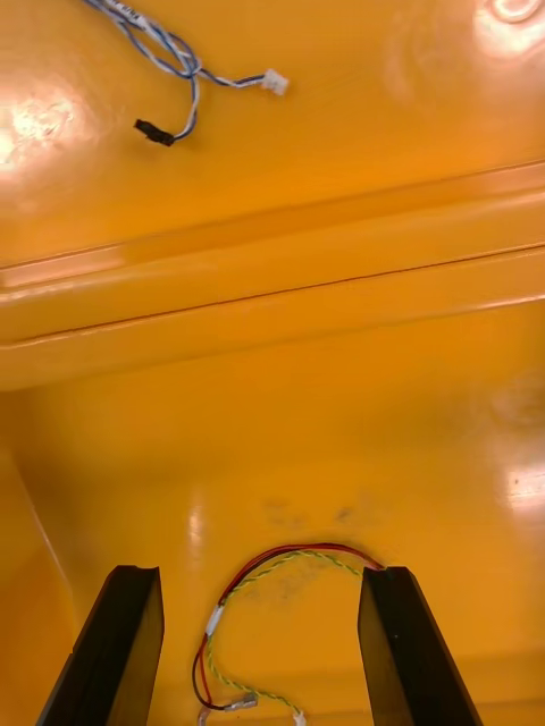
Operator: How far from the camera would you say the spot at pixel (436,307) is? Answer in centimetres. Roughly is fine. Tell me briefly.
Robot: Roughly 12 cm.
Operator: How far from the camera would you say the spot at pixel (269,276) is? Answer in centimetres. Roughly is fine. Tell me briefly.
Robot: Roughly 12 cm.
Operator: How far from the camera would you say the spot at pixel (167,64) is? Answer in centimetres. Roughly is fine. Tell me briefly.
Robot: Roughly 16 cm.
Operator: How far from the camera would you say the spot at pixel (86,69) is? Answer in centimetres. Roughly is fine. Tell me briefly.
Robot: Roughly 16 cm.
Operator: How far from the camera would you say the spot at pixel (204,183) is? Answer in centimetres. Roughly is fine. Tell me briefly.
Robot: Roughly 17 cm.
